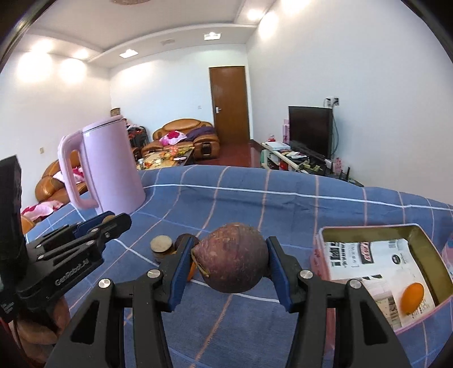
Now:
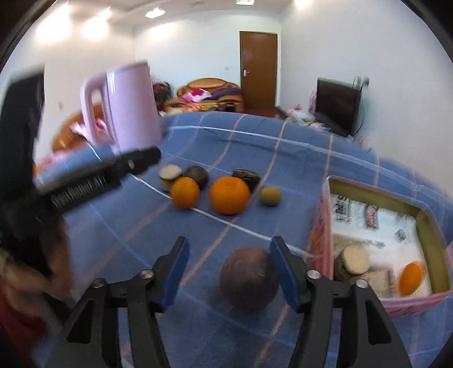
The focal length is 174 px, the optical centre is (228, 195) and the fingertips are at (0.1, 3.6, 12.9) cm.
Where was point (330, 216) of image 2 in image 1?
[327, 265]
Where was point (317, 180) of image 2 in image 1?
[308, 229]
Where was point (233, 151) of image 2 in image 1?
[221, 209]
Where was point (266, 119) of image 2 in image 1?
[249, 170]
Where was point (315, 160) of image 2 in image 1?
[303, 208]
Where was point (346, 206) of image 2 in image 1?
[340, 251]
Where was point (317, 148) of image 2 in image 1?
[304, 196]
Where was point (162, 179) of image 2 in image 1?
[154, 252]
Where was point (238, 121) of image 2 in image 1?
[221, 175]
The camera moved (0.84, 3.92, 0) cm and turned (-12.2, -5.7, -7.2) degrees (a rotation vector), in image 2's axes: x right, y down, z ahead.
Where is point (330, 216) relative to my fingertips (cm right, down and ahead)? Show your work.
Match in image 1: (327, 265)
Lens distortion: too large to triangulate
Estimated depth ≈ 13.5 cm
Right of the camera ≈ 9.1 cm
Down from the camera ≈ 1.9 cm
From the fingertips = (right, down, depth) − fingertips = (9.1, 1.9, 13.5) − (0.1, 3.6, 12.9) = (9.0, -1.7, 0.6) cm
Between the fingers? no
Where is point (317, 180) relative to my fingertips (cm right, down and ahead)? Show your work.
Match in image 1: (308, 229)
Lens distortion: too large to triangulate
Estimated depth ≈ 23.8 cm
Right of the camera ≈ 13.4 cm
Down from the camera ≈ -2.2 cm
From the fingertips = (right, down, depth) − fingertips = (13.4, -2.2, 23.8) − (0.1, 3.6, 12.9) = (13.3, -5.8, 10.9) cm
Between the fingers? no
